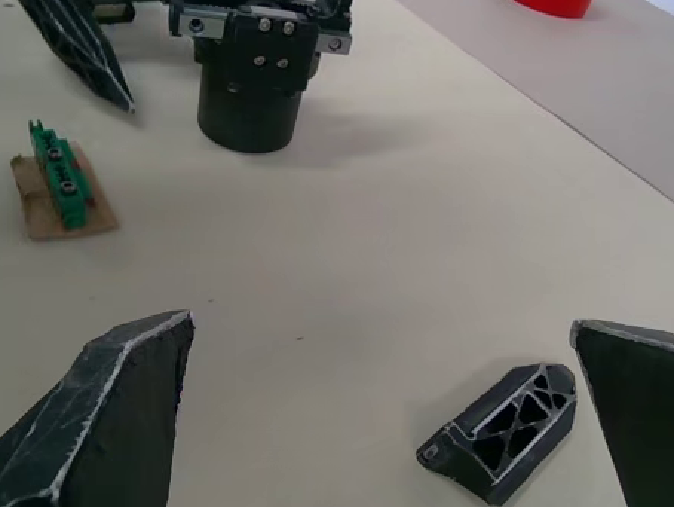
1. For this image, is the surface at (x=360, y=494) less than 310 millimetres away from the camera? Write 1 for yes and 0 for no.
1
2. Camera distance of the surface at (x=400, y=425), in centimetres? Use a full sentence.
The distance between the lens and the surface at (x=400, y=425) is 18.5 centimetres.
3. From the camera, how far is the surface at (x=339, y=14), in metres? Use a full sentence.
Seen from the camera, the surface at (x=339, y=14) lies at a depth of 0.250 metres.
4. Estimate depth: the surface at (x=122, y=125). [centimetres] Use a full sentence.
In this image, the depth of the surface at (x=122, y=125) is roughly 26.3 centimetres.
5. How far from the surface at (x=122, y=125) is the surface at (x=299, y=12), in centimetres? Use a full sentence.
The real-world distance between the surface at (x=299, y=12) and the surface at (x=122, y=125) is approximately 9.2 centimetres.
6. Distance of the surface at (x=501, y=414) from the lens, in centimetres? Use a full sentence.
From the lens, the surface at (x=501, y=414) is about 17.9 centimetres away.
